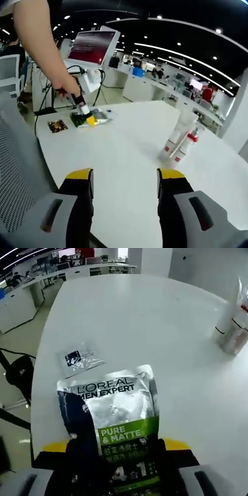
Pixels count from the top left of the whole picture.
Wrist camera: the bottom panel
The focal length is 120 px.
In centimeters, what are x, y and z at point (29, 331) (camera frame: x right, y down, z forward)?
(-151.7, -71.5, 150.9)

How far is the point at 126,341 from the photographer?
18.9 cm

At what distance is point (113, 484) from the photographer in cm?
7.4

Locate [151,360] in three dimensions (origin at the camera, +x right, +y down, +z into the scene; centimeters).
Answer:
(3.8, -1.6, 16.9)

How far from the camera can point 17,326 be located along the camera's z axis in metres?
1.67

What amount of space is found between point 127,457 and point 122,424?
31 millimetres

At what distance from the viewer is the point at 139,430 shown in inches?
3.91

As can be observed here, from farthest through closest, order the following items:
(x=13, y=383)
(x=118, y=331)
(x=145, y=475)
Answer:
1. (x=13, y=383)
2. (x=118, y=331)
3. (x=145, y=475)

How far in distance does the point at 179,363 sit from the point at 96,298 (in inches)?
11.25

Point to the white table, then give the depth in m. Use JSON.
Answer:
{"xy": [178, 383], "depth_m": 0.151}

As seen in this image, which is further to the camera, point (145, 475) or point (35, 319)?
point (35, 319)

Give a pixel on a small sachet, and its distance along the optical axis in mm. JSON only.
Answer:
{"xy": [80, 358], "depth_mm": 163}

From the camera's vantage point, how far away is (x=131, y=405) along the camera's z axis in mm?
112

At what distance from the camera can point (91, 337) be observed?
0.19 meters

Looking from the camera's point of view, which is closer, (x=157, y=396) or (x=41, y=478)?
(x=41, y=478)

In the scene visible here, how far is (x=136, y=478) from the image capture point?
0.08 metres

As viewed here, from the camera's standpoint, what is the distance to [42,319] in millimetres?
1704

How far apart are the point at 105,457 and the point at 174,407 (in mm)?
93

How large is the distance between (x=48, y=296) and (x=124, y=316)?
358.7cm
